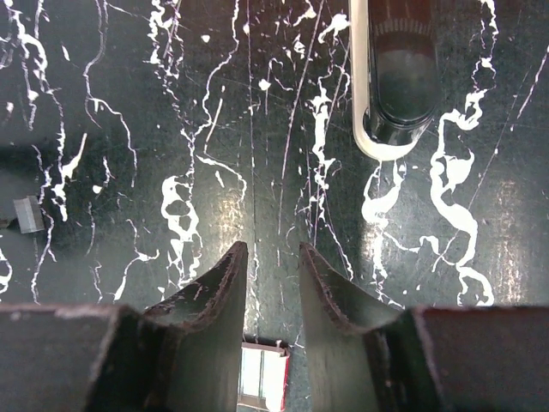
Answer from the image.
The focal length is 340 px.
depth to the spot at pixel (x=109, y=220): 23 cm
depth to the spot at pixel (x=384, y=205): 20 cm
depth to the spot at pixel (x=290, y=109): 21 cm
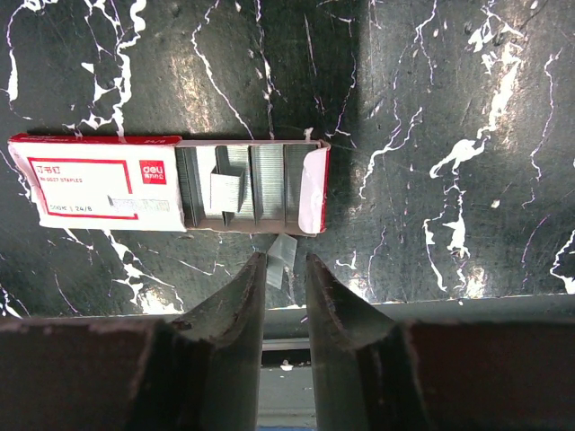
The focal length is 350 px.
depth to the spot at pixel (x=494, y=395): 3 cm
depth to the spot at pixel (x=11, y=203): 16 cm
depth to the spot at pixel (x=199, y=171): 14 cm
